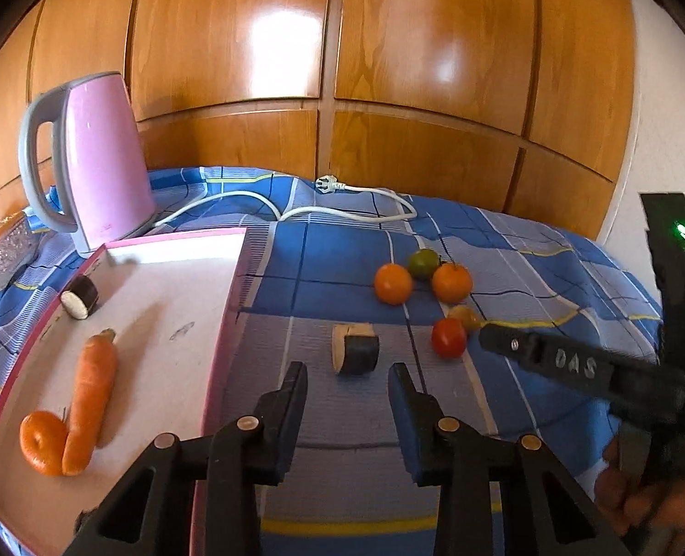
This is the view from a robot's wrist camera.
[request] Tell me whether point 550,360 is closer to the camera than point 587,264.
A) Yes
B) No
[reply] A
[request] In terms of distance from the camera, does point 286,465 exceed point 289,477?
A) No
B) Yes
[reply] A
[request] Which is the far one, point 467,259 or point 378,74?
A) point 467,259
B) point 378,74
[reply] B
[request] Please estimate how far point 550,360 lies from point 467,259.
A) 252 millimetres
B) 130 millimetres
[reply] A
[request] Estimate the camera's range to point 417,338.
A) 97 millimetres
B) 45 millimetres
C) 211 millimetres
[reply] C
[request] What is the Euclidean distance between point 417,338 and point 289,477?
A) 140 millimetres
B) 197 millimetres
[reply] A
